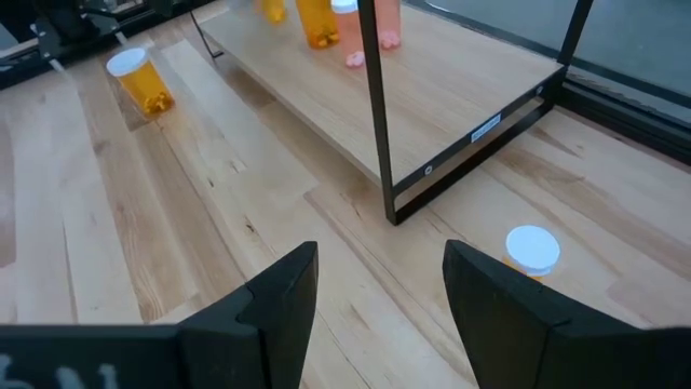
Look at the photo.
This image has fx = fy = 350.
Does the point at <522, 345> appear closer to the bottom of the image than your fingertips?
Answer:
Yes.
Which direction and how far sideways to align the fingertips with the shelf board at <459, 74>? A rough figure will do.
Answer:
Right: 9 cm.
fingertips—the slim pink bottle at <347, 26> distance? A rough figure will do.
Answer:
Approx. 27 cm.
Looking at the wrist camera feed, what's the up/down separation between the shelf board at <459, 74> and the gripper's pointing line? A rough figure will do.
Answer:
Up: 5 cm.
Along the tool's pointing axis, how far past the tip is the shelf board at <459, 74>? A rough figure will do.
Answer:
Approx. 24 cm.
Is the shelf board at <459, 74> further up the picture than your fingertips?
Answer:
Yes.
